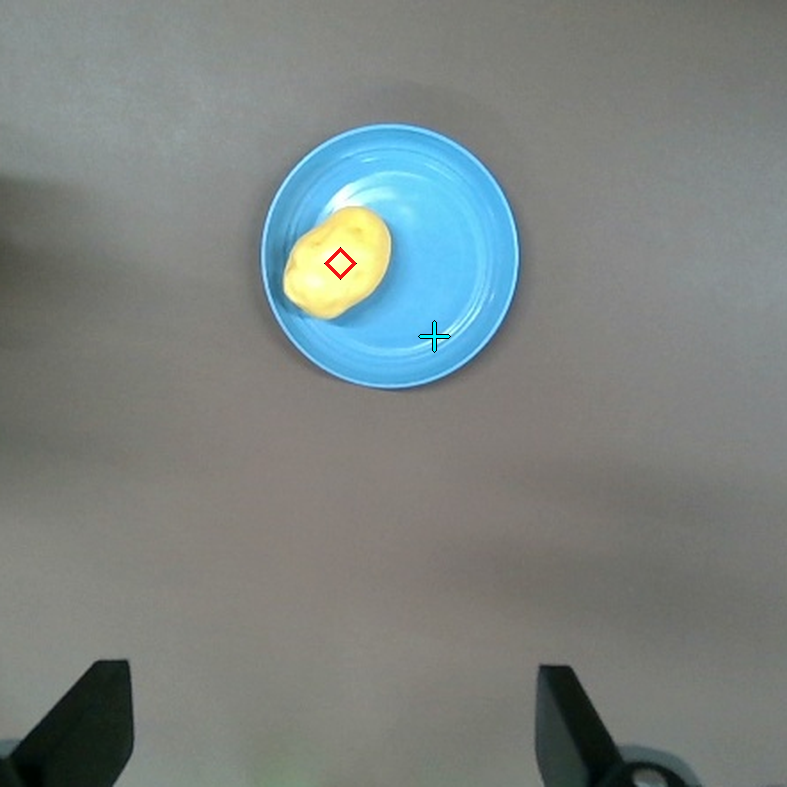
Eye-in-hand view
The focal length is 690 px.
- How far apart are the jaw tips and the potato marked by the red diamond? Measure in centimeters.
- roughly 38.4 cm
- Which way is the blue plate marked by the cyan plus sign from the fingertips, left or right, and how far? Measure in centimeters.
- 5.3 cm to the right
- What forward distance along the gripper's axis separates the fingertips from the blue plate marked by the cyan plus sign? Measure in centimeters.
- roughly 40.5 cm
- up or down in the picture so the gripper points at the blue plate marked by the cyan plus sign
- up
